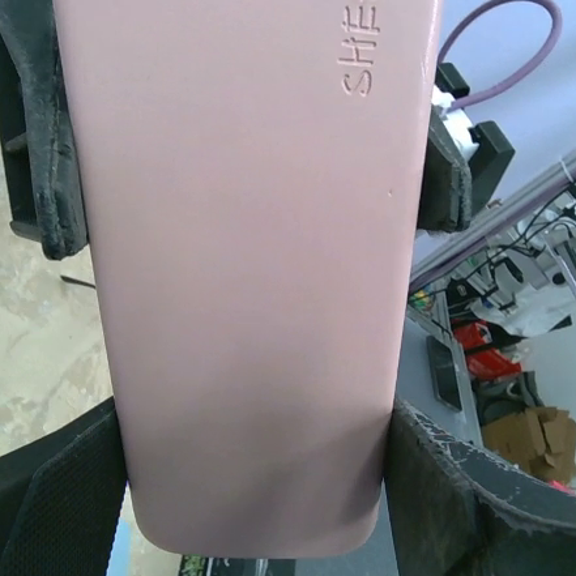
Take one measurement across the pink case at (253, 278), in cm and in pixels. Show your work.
True size ≈ 6.4 cm
Opposite edges: (97, 278), (408, 278)
Size in pixels = 408 - 97 = 311 px
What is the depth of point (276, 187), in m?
0.096
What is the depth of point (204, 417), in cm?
11.9
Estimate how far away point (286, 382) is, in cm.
11.5
